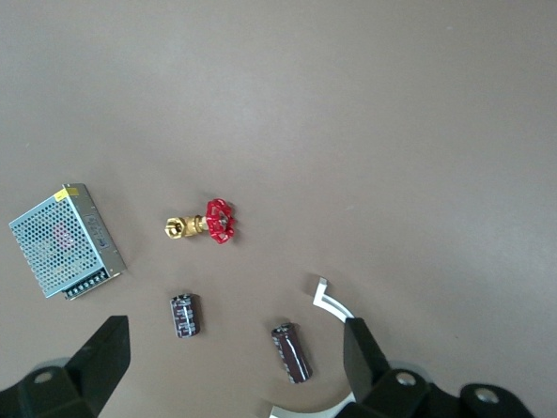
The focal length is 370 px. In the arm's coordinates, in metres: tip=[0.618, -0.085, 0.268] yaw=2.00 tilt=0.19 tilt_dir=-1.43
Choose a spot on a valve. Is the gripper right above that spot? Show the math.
Valve: pixel (212, 224)
Spot straight below the gripper: (294, 243)
Error right in the picture ≈ -0.085 m
Error up in the picture ≈ 0.027 m
Picture right, in the arm's axes = (cos(yaw), sin(yaw)) = (cos(2.00), sin(2.00)) = (-0.416, 0.909)
Picture up, in the arm's axes = (-sin(yaw), cos(yaw)) = (-0.909, -0.416)
Move = error right × picture right + error up × picture up = -0.085 × (-0.416, 0.909) + 0.027 × (-0.909, -0.416) = (0.011, -0.088) m
Target = tip + move = (0.618, -0.085) + (0.011, -0.088) = (0.629, -0.173) m
Distance to move = √(0.011² + (-0.088)²) = 0.089 m
Lined up (within 0.02 m)? 0.089 ≥ 0.02, so no
